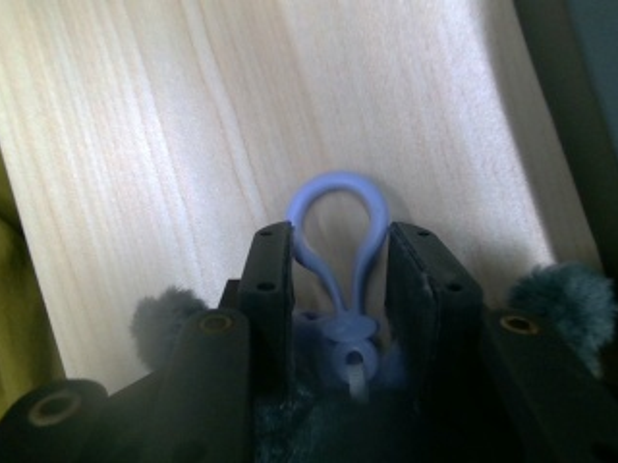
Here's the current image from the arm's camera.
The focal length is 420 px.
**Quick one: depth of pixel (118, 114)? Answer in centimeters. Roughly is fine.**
about 13 centimeters

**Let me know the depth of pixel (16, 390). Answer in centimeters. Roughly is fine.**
about 20 centimeters

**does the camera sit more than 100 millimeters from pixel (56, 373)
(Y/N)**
Y

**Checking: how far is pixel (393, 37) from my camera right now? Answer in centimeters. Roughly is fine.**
about 11 centimeters

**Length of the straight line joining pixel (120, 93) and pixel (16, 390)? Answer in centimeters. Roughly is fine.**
about 16 centimeters

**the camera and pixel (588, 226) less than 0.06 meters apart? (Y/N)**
N

